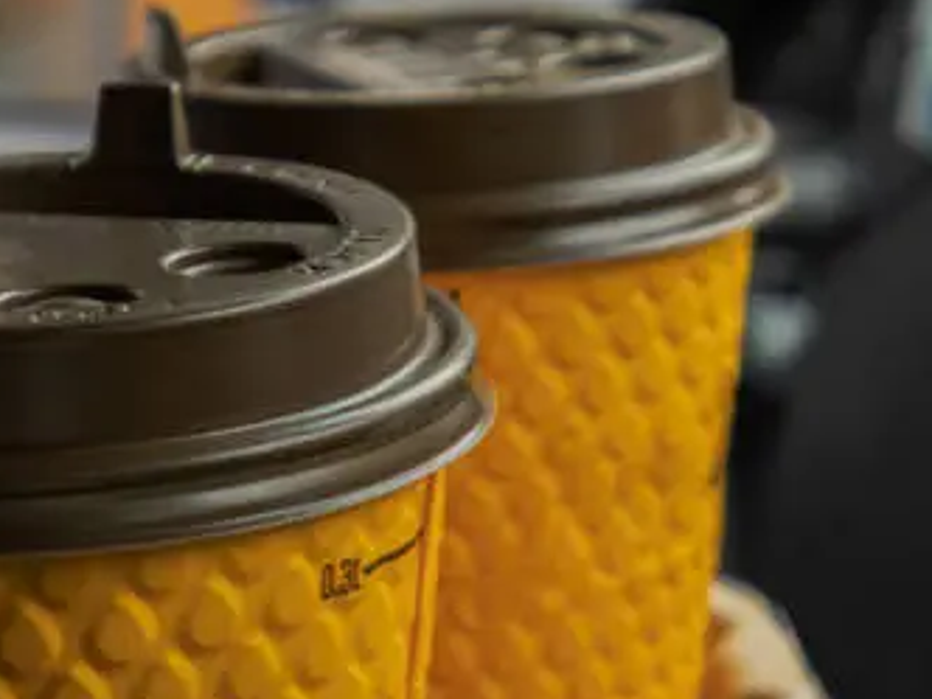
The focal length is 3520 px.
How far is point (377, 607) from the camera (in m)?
0.40
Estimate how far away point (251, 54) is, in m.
0.49
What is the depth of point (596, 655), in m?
0.48
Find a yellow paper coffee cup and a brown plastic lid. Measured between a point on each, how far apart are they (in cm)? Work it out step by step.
Yellow paper coffee cup: at (576, 374), depth ≈ 46.3 cm
Brown plastic lid: at (498, 122), depth ≈ 44.8 cm
Gap across the image ≈ 3.3 cm
Depth gap = 46.3 − 44.8 = 1.5 cm
Total distance = √(gap across the image² + depth gap²) = √(3.3² + 1.5²) = 3.6 cm
